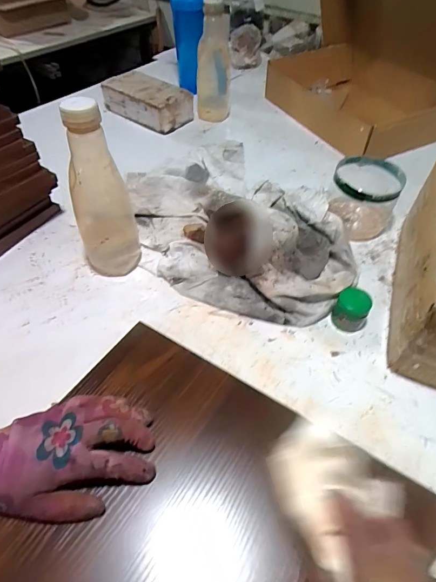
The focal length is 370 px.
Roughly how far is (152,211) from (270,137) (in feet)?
1.256

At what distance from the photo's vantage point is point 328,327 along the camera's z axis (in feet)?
1.578

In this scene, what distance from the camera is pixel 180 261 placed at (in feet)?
1.769

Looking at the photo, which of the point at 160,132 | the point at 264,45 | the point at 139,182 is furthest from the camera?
the point at 264,45

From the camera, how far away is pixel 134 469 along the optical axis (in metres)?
0.332

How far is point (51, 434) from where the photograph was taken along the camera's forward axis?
13.12 inches

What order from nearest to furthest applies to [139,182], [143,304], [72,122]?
1. [72,122]
2. [143,304]
3. [139,182]

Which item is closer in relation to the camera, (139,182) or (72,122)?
(72,122)

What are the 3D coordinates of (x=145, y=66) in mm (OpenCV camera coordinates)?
(-214, -659, 1074)

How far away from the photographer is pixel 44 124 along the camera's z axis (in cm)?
95.2

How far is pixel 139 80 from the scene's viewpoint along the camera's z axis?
854 mm

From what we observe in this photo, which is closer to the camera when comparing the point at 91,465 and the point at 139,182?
the point at 91,465

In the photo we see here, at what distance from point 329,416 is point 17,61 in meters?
1.859

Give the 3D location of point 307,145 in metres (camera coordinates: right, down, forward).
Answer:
(0.187, -0.305, 0.771)

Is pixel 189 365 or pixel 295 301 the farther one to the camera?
pixel 295 301

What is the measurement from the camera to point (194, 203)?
0.634 meters

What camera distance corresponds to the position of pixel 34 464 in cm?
31.8

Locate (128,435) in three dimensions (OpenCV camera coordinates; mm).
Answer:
(-83, 134, 344)

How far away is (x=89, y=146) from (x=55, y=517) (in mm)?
373

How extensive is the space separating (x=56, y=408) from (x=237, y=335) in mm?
222

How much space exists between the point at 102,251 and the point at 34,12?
1.897 metres

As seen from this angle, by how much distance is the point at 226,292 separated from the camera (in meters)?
0.507

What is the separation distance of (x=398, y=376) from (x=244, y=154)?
530 millimetres
